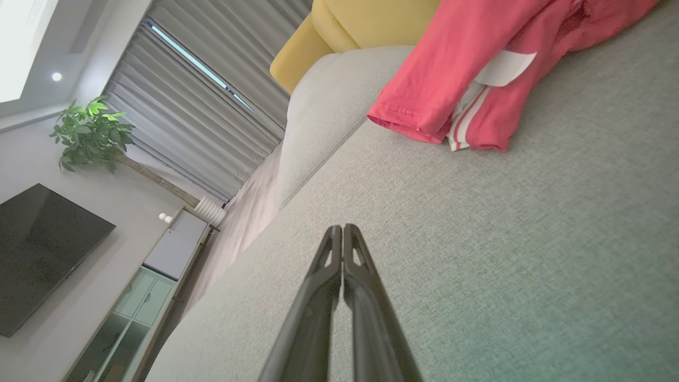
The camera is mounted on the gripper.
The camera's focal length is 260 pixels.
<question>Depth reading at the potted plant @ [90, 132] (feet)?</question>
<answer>8.6 ft.</answer>
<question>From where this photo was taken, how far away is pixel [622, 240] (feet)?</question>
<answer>0.4 ft.</answer>
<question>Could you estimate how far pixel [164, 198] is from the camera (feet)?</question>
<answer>10.8 ft.</answer>
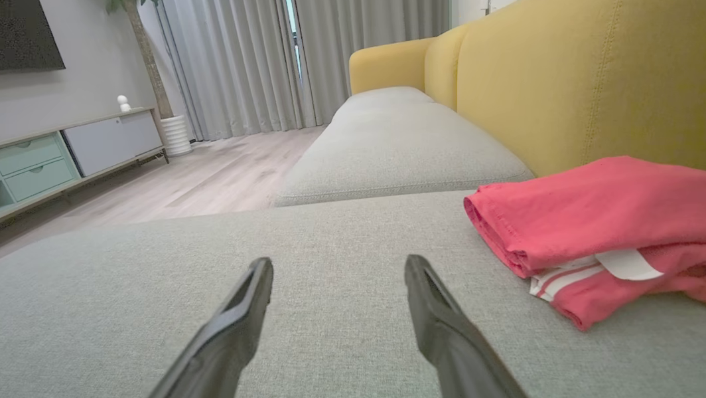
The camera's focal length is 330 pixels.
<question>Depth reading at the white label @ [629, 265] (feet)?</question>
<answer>0.7 ft.</answer>
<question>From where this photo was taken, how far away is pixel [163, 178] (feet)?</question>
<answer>8.1 ft.</answer>
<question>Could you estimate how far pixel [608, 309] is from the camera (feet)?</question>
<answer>0.7 ft.</answer>
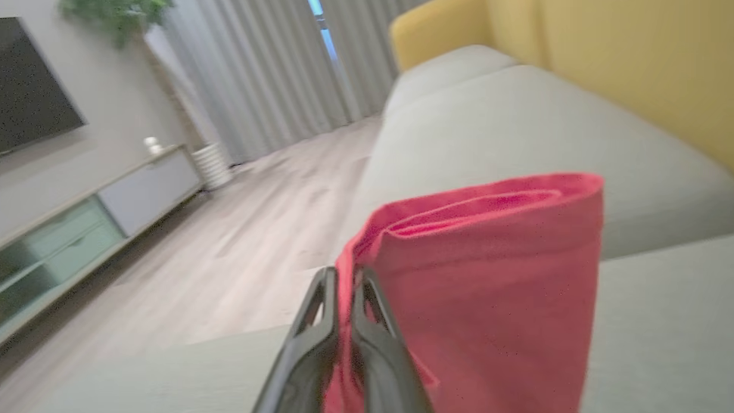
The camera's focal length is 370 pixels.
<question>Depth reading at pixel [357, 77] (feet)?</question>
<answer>11.7 ft.</answer>
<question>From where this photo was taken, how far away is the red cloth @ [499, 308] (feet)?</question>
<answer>0.4 ft.</answer>
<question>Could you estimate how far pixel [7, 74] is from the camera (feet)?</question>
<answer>6.5 ft.</answer>
